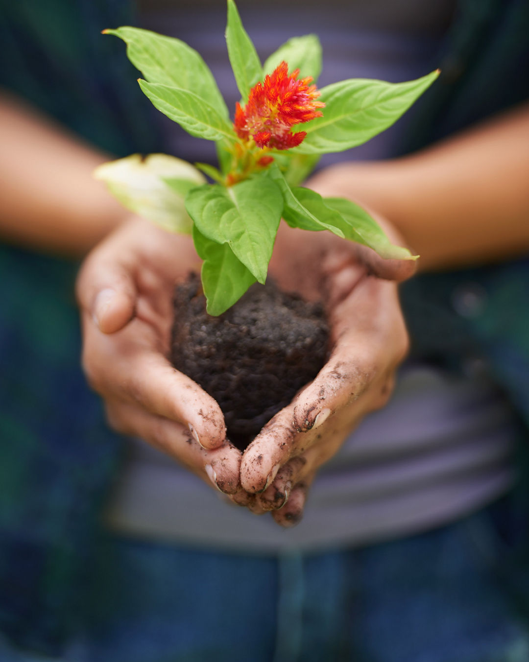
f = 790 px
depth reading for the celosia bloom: 37 cm
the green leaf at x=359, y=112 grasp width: 3 cm
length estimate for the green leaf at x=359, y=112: 8 cm
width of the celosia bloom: 4 cm
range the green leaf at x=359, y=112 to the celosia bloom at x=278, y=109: 5 cm
